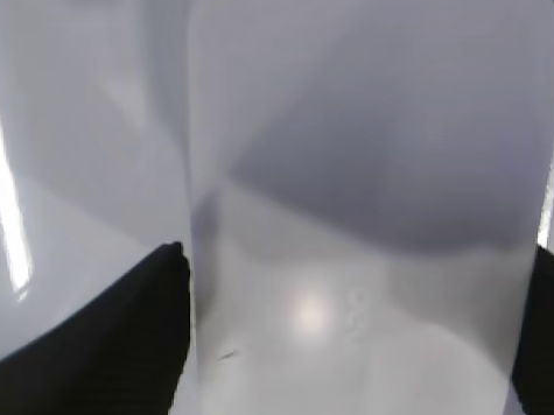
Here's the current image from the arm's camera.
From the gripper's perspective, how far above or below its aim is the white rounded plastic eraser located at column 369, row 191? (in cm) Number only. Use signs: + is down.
-2.8
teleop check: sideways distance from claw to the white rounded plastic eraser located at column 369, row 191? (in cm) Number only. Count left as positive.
-0.4
